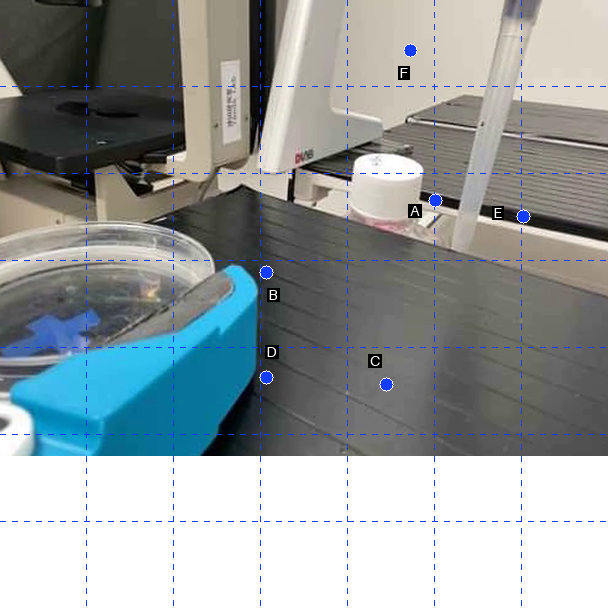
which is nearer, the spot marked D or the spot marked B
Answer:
the spot marked D
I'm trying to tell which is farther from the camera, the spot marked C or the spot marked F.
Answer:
the spot marked F
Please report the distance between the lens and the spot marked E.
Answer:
316 millimetres
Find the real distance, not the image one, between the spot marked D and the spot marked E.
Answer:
209 millimetres
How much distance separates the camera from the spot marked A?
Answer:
342 millimetres
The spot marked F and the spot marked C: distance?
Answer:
1053 millimetres
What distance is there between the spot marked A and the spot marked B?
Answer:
152 millimetres
